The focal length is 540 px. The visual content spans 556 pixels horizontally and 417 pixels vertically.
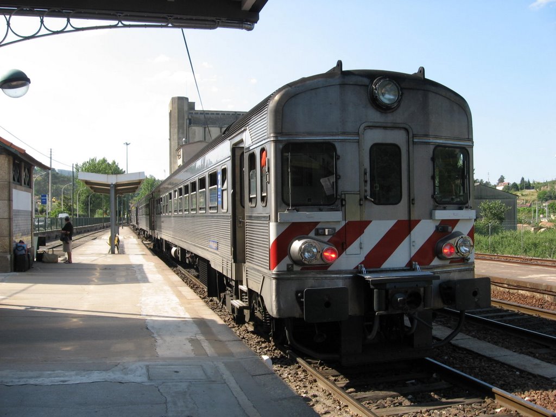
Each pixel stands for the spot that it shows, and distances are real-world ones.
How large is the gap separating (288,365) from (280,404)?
4.72 feet

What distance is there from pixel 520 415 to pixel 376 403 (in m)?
1.31

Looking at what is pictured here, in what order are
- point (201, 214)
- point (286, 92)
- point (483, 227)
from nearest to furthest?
1. point (286, 92)
2. point (201, 214)
3. point (483, 227)

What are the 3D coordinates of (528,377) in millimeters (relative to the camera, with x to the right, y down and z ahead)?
(2889, 1944, 6230)

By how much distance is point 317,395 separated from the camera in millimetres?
5602

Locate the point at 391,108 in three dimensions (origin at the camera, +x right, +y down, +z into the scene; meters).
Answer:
(1.31, -1.15, 6.21)

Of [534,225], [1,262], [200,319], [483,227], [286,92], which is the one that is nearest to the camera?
[286,92]

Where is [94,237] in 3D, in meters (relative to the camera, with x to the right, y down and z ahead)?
(-15.42, 2.39, 45.34)

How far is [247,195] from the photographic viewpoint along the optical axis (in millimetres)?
7047

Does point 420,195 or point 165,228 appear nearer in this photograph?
point 420,195

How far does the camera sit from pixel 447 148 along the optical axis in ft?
21.4

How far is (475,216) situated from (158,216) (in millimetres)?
16937

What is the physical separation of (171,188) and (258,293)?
10.9m

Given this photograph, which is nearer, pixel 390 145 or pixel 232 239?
pixel 390 145

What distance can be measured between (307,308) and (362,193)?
145cm

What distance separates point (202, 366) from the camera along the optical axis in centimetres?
630

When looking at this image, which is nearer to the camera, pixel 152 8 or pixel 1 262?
pixel 152 8

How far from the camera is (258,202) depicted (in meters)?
6.54

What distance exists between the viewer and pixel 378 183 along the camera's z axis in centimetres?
619

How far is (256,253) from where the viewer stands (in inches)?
261

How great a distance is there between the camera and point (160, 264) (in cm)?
1961

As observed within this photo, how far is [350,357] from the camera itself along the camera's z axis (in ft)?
19.4

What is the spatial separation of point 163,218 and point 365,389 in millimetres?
14950
